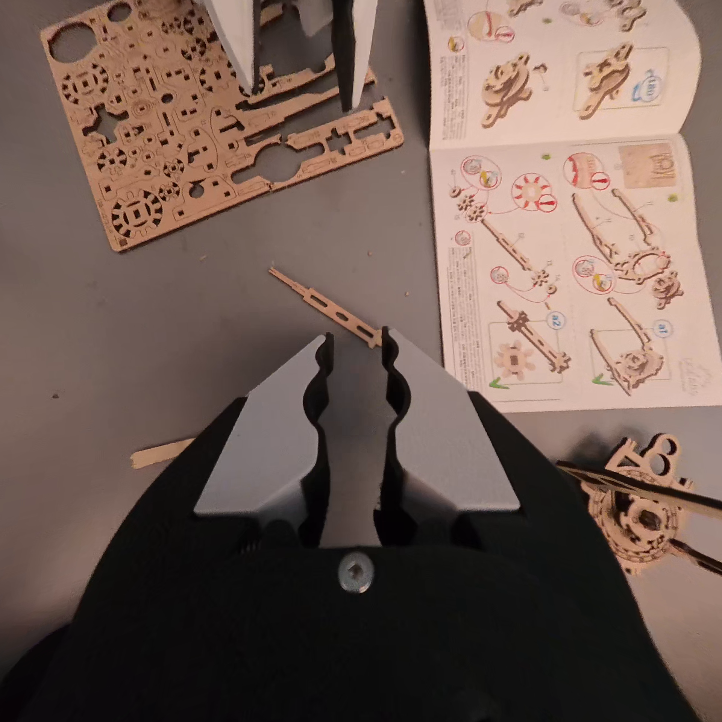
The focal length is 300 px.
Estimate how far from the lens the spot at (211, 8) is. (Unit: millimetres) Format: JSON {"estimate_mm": 101}
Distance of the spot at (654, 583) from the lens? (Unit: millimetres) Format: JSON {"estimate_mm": 148}
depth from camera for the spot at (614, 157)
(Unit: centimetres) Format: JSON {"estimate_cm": 17.1}
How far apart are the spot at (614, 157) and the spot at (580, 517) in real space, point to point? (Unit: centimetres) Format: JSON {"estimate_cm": 20.8}
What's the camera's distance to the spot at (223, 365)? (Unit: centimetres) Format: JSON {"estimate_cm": 17.0}
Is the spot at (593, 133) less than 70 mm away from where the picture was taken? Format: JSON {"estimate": false}
